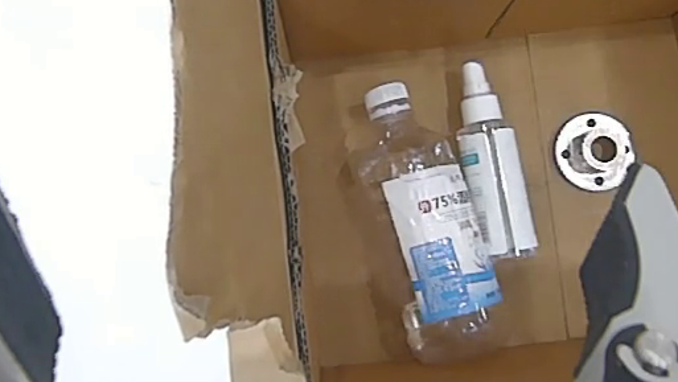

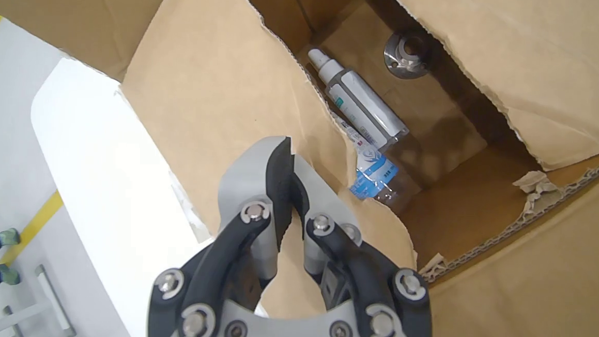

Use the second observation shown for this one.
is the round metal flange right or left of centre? right
